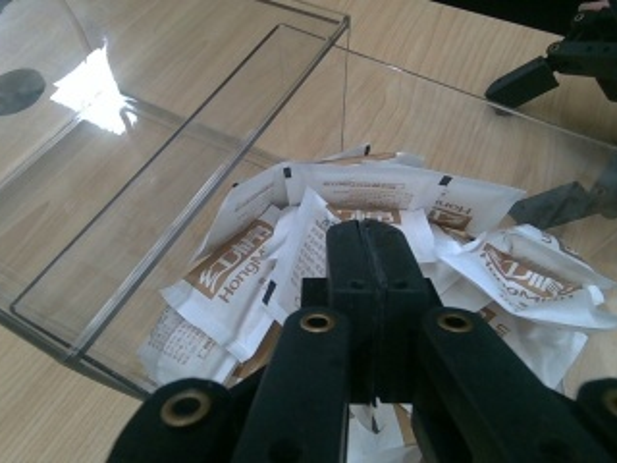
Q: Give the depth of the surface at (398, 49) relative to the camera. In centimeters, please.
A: 33.2
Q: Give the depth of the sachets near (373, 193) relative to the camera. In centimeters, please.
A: 18.7
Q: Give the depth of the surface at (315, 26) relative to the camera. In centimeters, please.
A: 17.0
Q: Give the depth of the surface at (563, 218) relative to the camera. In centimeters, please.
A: 19.0
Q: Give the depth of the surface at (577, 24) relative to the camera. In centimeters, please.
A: 24.9
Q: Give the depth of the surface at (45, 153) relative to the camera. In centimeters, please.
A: 27.8
